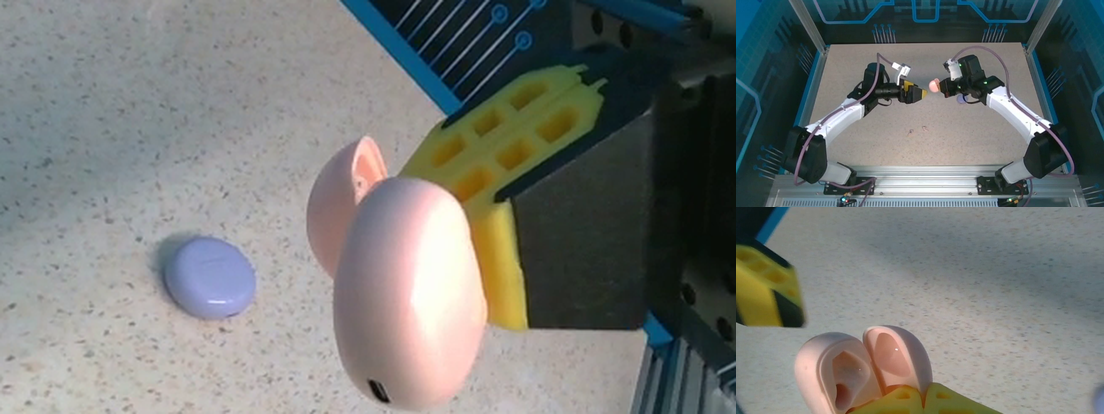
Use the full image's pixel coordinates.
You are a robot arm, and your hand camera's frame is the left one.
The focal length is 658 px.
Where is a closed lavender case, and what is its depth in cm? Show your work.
Position in the image: (209, 276)
Endpoints: (178, 247), (242, 310)
Apparent size = √((242 - 178)² + (310 - 247)²) = 90 px
Actual size ≈ 4.8 cm
Depth = focal length · actual size / apparent size = 658 · 4.8 / 90 = 35.1 cm
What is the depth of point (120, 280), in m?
0.340
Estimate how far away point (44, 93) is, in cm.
37.1
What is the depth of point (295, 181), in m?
0.471
